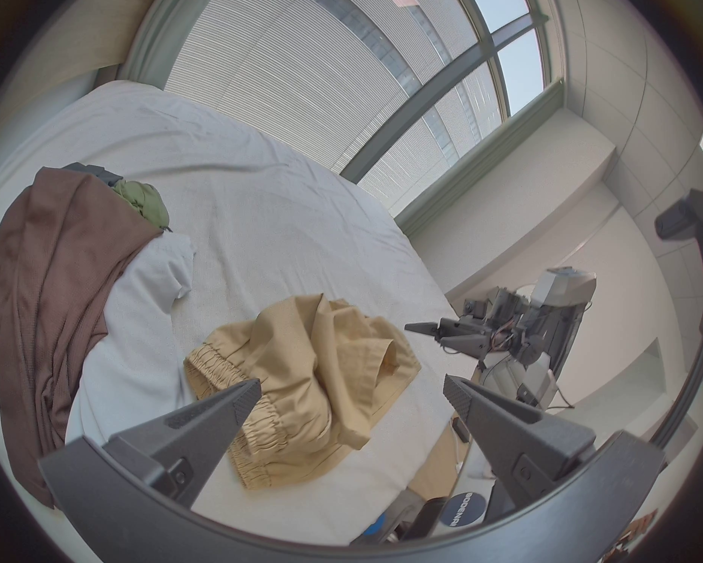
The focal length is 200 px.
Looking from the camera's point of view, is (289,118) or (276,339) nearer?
(276,339)

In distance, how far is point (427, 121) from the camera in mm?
1180

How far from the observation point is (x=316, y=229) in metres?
0.567

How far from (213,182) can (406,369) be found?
2.128 ft

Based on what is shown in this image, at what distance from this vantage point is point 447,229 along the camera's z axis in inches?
77.22

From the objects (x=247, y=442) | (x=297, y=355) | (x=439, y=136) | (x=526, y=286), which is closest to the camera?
(x=247, y=442)

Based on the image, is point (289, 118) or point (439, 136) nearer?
point (289, 118)

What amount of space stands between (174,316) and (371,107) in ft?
4.983

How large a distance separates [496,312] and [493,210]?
1.969m

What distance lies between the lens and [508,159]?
1553mm

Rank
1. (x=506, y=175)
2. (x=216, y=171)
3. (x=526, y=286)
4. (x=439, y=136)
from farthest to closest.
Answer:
1. (x=526, y=286)
2. (x=506, y=175)
3. (x=439, y=136)
4. (x=216, y=171)

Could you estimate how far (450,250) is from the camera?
6.413 ft

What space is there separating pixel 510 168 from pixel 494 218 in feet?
2.012

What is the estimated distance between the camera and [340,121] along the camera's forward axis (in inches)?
41.38

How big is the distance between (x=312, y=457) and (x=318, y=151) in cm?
148.5

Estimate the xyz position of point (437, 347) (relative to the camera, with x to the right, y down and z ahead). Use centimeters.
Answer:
(31.1, 23.9, 65.3)

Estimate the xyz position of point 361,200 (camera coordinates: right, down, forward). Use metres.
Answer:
(0.065, -0.511, 1.185)

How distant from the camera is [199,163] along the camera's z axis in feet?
1.186

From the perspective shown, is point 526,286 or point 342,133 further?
point 526,286

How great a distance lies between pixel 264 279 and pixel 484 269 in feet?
7.057

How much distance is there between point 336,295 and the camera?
454 mm

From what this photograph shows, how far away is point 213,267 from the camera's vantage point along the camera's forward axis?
0.898 feet

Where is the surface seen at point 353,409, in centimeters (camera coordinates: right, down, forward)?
(0.2, 14.9, 20.3)
